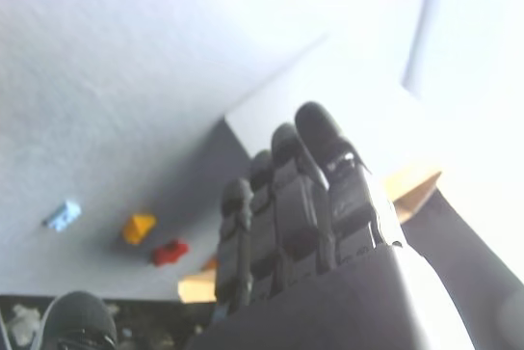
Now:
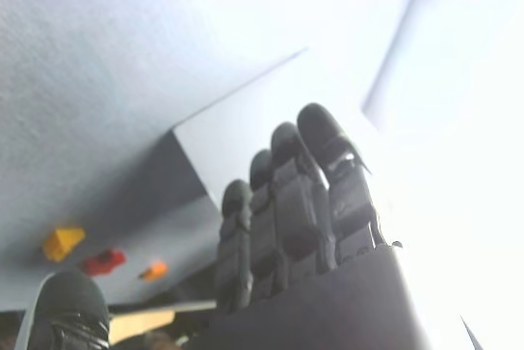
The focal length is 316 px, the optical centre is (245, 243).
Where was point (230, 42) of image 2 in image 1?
[267, 31]
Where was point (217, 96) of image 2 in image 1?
[259, 82]
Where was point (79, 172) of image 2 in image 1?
[151, 159]
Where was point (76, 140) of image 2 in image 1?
[148, 129]
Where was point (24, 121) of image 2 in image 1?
[111, 114]
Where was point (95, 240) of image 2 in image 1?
[164, 228]
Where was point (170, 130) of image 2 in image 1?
[223, 117]
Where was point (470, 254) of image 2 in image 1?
out of view
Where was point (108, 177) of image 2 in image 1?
[173, 164]
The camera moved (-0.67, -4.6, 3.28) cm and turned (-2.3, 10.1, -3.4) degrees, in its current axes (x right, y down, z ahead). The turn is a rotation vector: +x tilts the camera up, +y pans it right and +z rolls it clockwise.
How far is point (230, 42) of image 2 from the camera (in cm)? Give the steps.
Same point in image 1: (267, 31)
Lens distortion: small
With the camera's turn undone = (267, 31) rotated by (2.3, -10.1, 3.4) degrees = (224, 12)
Disparity in y = 12 - 42 = -30 px
Pixels from centre = 12 - 243 = -231 px
Depth = (focal length * move down - pixels from centre * move ahead) / disparity = (316 * (-4.6) - (-231) * 3.28) / (-30) = (-1453.6 - (-757.68)) / (-30) = -695.92 / (-30) = 23.2 cm
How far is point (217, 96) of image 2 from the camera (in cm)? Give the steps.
Same point in image 1: (259, 82)
Lens distortion: small
With the camera's turn undone = (259, 82) rotated by (2.3, -10.1, 3.4) degrees = (213, 64)
Disparity in y = 64 - 96 = -32 px
Pixels from centre = 64 - 243 = -179 px
Depth = (focal length * move down - pixels from centre * move ahead) / disparity = (316 * (-4.6) - (-179) * 3.28) / (-32) = (-1453.6 - (-587.12)) / (-32) = -866.48 / (-32) = 27.1 cm
